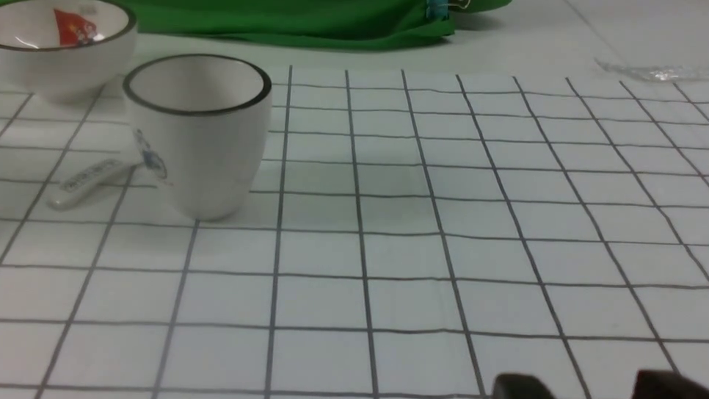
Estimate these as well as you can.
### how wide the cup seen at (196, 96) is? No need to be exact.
7 centimetres

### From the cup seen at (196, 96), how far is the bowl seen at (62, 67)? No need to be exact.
13 centimetres

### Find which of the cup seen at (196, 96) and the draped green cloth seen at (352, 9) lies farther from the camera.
the draped green cloth

